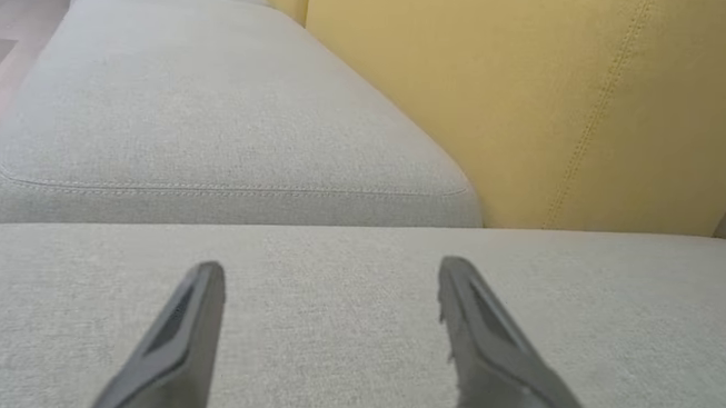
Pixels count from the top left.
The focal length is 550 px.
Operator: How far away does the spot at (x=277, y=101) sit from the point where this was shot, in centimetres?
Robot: 68.5 centimetres
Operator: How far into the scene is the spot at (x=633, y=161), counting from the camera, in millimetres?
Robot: 625 millimetres
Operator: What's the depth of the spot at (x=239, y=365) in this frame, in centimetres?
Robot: 25.6 centimetres
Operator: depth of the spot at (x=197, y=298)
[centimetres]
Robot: 9.2 centimetres
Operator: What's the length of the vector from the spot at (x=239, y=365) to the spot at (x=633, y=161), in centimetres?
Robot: 53.0 centimetres
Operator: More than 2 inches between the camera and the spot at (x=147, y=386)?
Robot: yep
